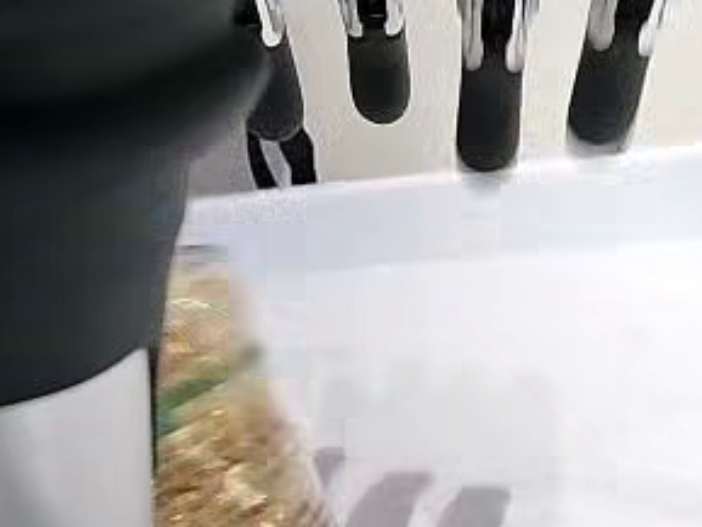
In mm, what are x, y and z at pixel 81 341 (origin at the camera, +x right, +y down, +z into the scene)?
(-20, 6, 61)

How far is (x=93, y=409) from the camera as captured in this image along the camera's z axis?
6.5 centimetres

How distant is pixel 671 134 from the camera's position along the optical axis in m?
0.566

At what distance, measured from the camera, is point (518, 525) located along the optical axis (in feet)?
0.581

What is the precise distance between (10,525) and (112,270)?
2.2cm

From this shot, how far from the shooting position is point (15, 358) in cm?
5.8

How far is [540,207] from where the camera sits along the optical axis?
0.366m

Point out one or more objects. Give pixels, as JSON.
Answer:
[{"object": "bag", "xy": [229, 506]}]

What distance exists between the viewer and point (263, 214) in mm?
392

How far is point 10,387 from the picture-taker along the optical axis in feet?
0.195

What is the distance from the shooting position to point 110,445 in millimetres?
67

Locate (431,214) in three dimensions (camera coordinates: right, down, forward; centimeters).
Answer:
(4.1, -2.4, 37.8)
